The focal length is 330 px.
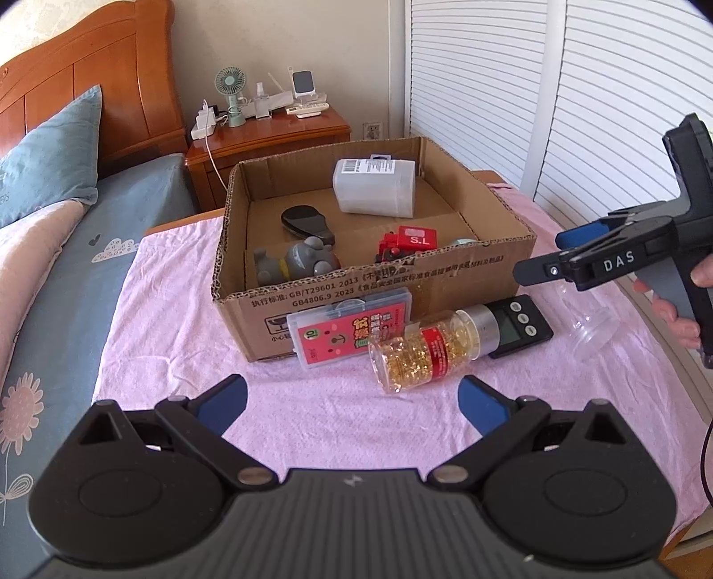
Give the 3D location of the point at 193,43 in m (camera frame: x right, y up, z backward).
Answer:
(-0.557, 0.899, -0.804)

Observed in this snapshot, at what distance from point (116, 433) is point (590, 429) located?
0.423 feet

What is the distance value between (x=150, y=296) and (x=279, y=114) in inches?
35.42

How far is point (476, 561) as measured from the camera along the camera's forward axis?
36mm

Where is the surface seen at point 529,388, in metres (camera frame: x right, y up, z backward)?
(0.139, -0.070, -0.228)

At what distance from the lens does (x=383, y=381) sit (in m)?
0.230

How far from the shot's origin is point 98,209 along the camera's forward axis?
0.673m

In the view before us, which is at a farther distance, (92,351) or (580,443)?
(92,351)

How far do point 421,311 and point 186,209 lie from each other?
30.81 inches

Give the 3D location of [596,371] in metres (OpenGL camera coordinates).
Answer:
(0.214, -0.063, -0.229)

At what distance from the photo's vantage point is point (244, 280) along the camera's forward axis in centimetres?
30.2

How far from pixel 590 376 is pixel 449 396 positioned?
0.133m

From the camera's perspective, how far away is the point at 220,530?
0.042m

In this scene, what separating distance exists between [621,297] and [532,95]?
526mm

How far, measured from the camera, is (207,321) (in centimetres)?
29.5

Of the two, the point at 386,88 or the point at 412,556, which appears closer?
the point at 412,556

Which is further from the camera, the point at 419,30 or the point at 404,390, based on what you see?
the point at 419,30

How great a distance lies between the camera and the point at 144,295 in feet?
1.059

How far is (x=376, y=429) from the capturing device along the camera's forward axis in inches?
8.62

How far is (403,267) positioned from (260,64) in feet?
3.814

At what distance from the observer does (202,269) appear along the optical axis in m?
0.346

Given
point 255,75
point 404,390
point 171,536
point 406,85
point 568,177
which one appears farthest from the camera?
point 406,85

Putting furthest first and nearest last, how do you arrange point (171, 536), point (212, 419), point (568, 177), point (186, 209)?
1. point (186, 209)
2. point (568, 177)
3. point (212, 419)
4. point (171, 536)
